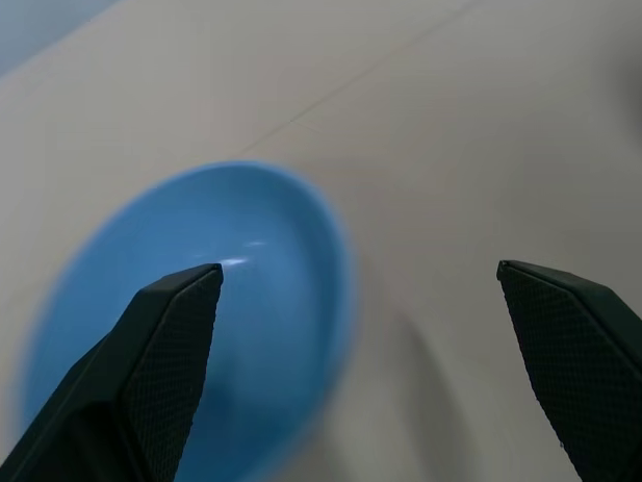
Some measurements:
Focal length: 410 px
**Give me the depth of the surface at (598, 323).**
Around 6.7 centimeters.

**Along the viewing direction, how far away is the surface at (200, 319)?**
Around 8.6 centimeters.

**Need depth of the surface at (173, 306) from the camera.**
Around 7.3 centimeters.

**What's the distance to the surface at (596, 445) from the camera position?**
Around 6.8 centimeters.

